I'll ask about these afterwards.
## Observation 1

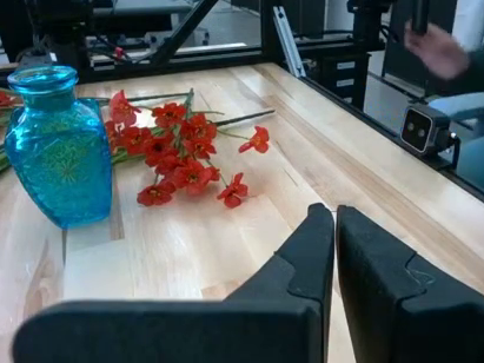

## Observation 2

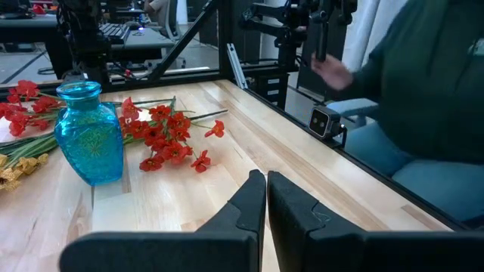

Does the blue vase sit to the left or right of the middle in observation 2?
Left
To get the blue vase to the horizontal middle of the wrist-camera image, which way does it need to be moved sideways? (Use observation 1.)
Right
